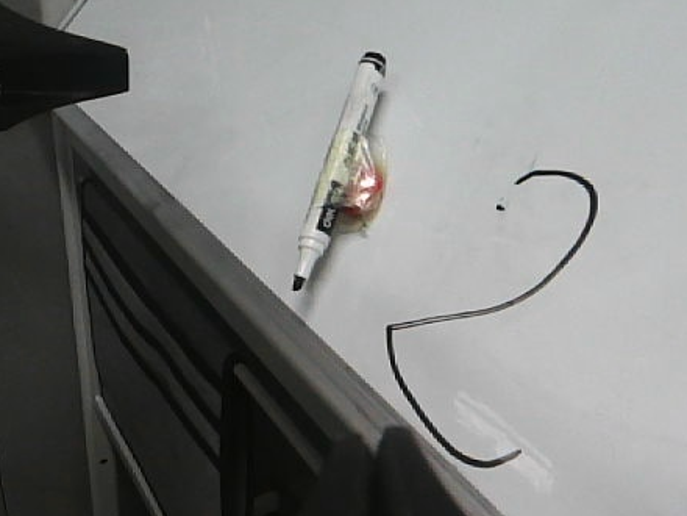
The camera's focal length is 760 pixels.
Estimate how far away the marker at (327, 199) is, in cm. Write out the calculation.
Actual size ~ 13.2 cm
Edges: (298, 289), (376, 53)
Size in pixels = sqrt((376 - 298)**2 + (289 - 53)**2) = 249 px
Distance = focal length * actual size / size in pixels = 760 * 13.2 / 249 = 40.3 cm
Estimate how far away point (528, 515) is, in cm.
26.7
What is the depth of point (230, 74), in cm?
54.5
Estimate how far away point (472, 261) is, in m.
0.333
